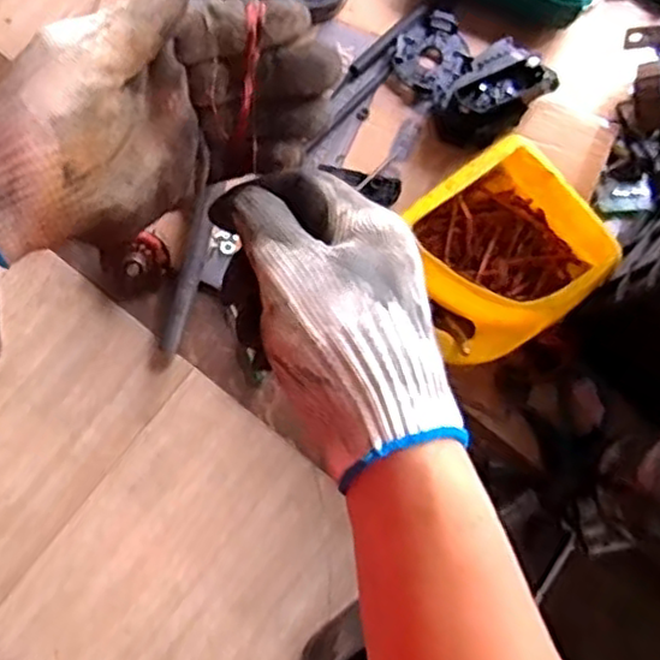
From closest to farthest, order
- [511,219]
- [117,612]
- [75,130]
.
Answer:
[75,130]
[117,612]
[511,219]

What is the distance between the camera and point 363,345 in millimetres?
281

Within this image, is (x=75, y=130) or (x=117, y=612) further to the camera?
(x=117, y=612)

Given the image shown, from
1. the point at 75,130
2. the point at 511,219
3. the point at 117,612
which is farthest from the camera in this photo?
the point at 511,219

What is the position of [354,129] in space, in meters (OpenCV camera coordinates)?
(0.025, -0.241, 0.895)

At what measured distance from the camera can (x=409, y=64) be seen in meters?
0.905

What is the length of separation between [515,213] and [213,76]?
2.014ft

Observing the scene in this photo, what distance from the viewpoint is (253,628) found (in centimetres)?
80.0

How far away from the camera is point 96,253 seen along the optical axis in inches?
31.84

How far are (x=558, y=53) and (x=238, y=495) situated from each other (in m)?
0.652

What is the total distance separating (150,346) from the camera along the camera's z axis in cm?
82.6

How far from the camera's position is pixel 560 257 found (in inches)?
34.22

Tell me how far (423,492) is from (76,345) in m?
0.627

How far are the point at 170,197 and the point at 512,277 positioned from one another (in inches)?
22.82

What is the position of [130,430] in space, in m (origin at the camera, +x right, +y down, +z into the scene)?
(-0.225, 0.113, 0.810)

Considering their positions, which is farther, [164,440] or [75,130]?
[164,440]

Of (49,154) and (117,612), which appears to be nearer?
(49,154)

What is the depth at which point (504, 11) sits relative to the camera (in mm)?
923

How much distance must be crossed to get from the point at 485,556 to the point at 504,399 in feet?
1.943

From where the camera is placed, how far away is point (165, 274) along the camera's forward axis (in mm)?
822

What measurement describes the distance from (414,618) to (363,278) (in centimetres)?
12.3

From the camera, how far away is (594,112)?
92.5 cm

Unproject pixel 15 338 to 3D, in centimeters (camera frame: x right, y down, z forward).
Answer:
(-36.1, 1.0, 80.5)
